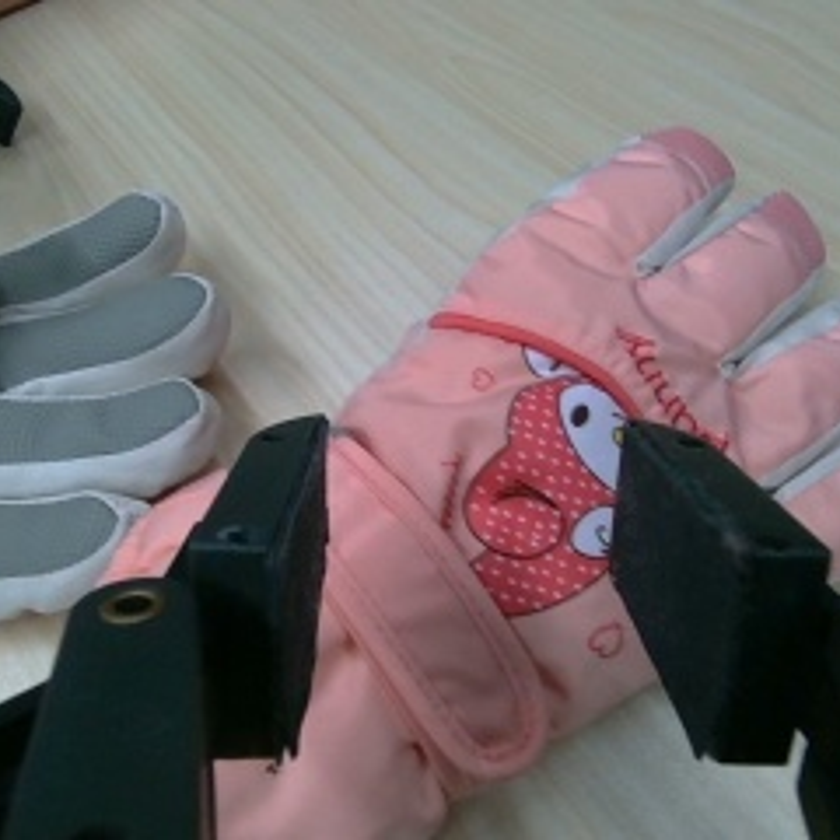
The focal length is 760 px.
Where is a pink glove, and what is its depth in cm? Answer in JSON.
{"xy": [614, 320], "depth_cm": 15.4}
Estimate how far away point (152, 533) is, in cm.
15.1
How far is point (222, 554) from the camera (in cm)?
7.1
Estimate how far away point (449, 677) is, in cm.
12.8
